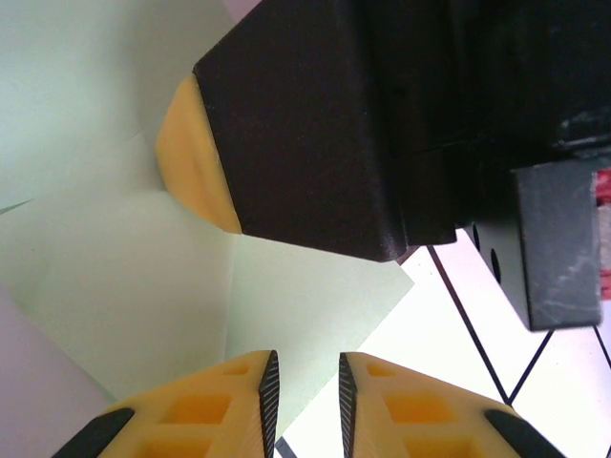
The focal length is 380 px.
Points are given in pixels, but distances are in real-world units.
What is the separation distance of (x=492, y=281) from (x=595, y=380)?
0.122 meters

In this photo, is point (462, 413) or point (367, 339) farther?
point (367, 339)

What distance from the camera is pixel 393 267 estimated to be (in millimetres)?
157

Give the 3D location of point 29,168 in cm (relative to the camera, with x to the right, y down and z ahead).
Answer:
(-7.0, -1.6, 9.5)

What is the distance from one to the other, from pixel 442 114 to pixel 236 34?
0.041m

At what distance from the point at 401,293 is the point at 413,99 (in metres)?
0.103

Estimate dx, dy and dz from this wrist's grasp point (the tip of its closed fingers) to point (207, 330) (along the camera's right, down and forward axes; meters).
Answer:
(-0.031, -0.004, 0.021)

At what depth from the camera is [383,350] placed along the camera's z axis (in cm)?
15.0

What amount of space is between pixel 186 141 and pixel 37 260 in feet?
0.166

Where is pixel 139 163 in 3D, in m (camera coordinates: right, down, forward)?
(-0.048, -0.020, 0.109)

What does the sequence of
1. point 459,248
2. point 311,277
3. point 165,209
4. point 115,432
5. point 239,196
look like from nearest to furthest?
point 115,432
point 239,196
point 165,209
point 311,277
point 459,248

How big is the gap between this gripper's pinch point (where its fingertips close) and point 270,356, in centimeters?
1.3

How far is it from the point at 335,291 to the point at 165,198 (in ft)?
0.223

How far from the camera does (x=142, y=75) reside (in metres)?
0.111

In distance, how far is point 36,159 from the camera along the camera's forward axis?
0.315ft

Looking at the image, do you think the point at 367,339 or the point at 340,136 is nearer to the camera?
the point at 340,136

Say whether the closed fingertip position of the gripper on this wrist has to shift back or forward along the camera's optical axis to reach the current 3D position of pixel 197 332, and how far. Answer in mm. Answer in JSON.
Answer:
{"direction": "forward", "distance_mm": 20}

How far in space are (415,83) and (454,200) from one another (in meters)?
0.024

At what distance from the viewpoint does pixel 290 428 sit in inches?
4.97

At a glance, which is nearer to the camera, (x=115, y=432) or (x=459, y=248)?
(x=115, y=432)

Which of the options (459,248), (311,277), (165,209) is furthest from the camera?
(459,248)

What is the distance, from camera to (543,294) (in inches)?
2.09

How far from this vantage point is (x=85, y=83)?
103 millimetres

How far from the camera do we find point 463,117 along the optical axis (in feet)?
0.225

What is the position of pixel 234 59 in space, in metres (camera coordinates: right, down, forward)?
(-0.013, -0.033, 0.072)

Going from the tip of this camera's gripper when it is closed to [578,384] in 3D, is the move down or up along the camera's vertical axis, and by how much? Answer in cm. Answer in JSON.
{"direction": "down", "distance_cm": 5.9}

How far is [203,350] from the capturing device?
0.373 feet
